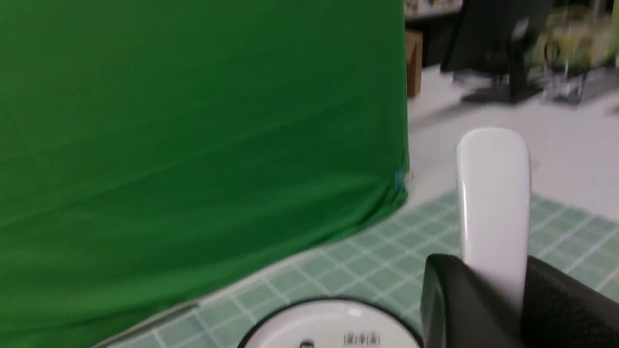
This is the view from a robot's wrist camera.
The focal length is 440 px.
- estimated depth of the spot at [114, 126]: 45 cm
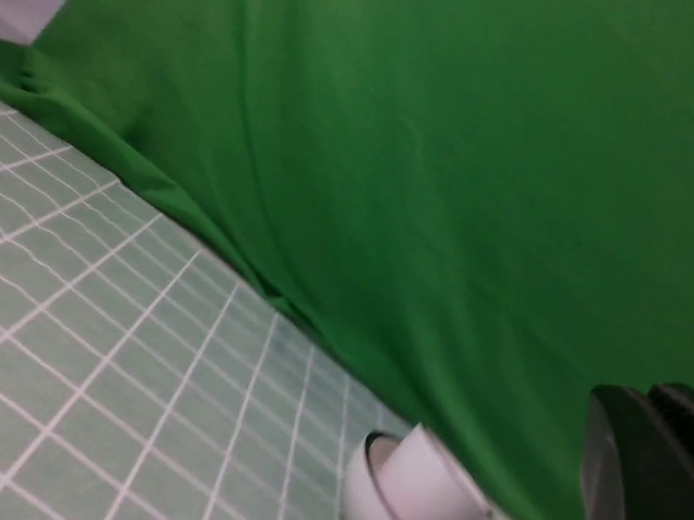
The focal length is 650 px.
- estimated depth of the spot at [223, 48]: 59 cm
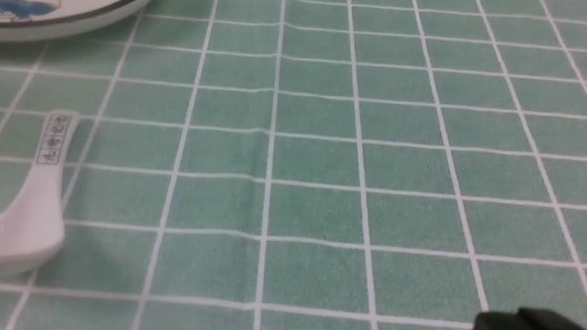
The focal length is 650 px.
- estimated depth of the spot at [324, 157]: 35 cm
